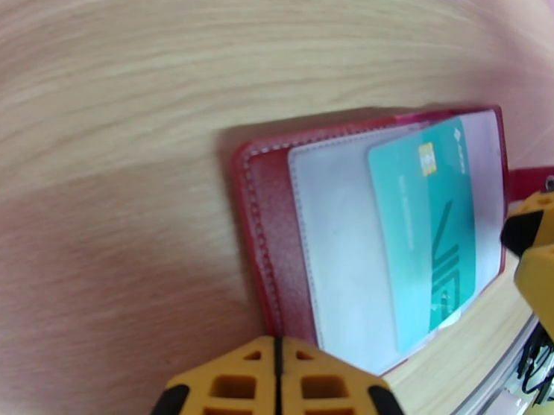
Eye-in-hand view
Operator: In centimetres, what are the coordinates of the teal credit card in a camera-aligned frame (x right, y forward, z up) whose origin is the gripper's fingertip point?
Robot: 5.2, 1.5, 5.7
